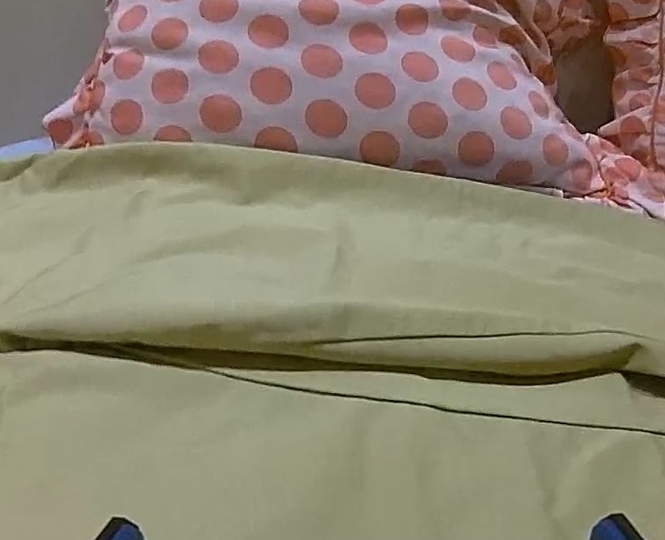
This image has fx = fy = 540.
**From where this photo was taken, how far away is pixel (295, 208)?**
13.5 in

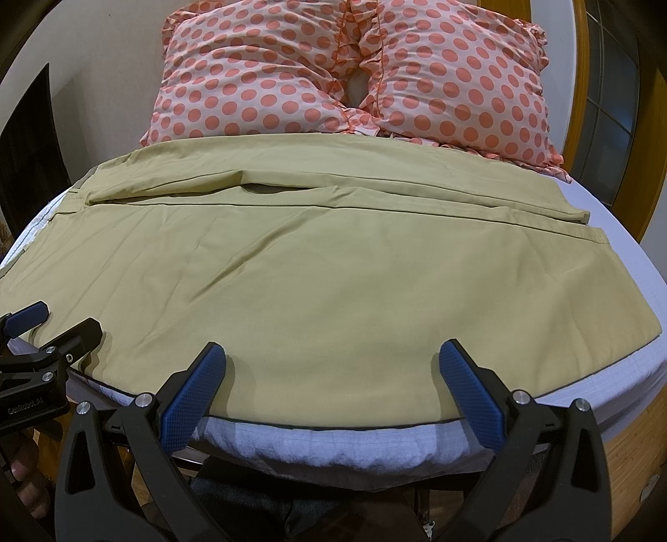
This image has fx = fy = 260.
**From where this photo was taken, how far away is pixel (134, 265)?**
6.3 in

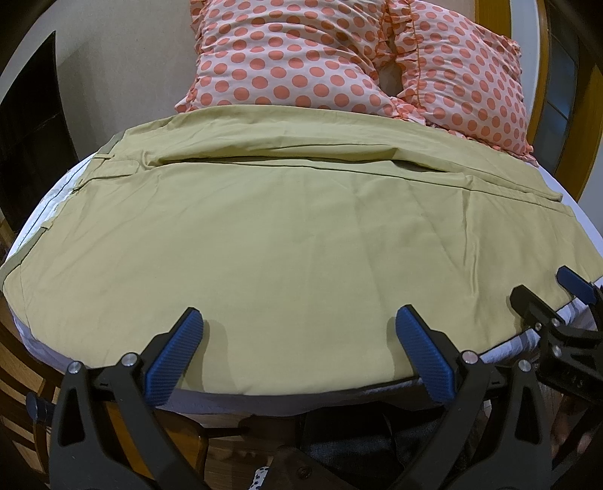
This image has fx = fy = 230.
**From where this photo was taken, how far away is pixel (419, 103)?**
15.6 in

